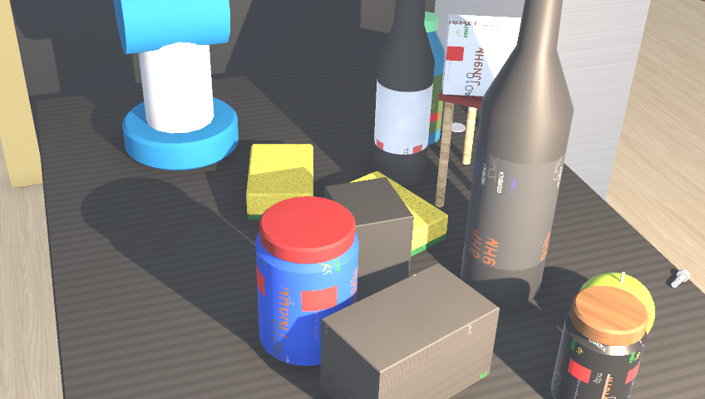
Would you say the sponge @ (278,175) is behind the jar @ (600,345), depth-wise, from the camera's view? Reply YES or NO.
YES

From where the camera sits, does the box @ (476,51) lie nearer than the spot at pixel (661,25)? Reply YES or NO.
YES

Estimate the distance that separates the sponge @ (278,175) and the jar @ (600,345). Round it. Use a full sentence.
The real-world distance between the sponge @ (278,175) and the jar @ (600,345) is approximately 40 cm.

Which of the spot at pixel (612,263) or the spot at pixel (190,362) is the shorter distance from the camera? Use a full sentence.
Of the spot at pixel (612,263) and the spot at pixel (190,362), the shallower in depth is the spot at pixel (190,362).

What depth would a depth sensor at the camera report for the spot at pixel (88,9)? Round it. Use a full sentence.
The photo places the spot at pixel (88,9) at a depth of 114 cm.

